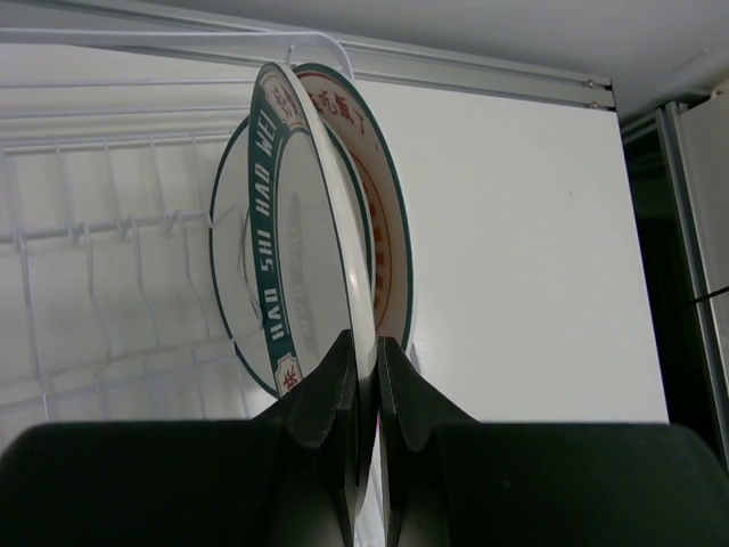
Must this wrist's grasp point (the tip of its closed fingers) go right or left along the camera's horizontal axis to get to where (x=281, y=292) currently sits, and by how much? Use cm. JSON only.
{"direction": "left", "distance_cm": 4.5}

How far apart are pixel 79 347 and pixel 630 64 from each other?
0.685 metres

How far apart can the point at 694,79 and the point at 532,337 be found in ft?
1.620

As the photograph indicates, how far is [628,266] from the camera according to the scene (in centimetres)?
51.4

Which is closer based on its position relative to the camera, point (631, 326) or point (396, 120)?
point (396, 120)

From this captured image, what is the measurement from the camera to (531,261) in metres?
0.465

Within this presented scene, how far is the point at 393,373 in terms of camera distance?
0.106 meters

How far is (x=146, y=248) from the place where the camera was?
33.6 centimetres

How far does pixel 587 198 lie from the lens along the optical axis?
507 mm

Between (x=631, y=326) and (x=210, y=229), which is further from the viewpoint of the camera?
(x=631, y=326)

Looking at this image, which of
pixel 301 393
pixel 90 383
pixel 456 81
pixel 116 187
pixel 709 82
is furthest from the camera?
pixel 709 82

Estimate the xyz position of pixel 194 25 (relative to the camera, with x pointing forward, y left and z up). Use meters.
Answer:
(0.372, 0.150, 0.213)

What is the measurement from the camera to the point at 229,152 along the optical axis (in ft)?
0.979

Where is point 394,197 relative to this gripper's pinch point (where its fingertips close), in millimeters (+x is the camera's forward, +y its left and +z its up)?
(44, -12, 57)

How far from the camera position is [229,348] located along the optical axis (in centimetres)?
34.5

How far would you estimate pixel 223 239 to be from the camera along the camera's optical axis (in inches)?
12.65

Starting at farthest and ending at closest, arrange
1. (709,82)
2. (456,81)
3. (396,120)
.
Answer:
(709,82)
(456,81)
(396,120)

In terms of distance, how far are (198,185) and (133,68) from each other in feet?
0.345

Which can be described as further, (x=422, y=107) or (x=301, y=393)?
(x=422, y=107)

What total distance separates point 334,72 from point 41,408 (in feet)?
0.943

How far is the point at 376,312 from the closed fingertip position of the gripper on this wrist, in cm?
6.4

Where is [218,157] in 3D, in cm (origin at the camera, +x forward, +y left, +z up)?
(36.5, 12.7, 9.9)

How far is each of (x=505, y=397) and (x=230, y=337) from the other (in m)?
0.260

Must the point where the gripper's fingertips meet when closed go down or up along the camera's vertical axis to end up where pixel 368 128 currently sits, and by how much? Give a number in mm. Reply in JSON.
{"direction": "up", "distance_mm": 91}

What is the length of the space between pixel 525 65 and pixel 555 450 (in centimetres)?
56.7

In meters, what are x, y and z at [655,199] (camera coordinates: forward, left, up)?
(0.705, -0.449, 0.126)

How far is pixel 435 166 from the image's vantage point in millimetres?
440
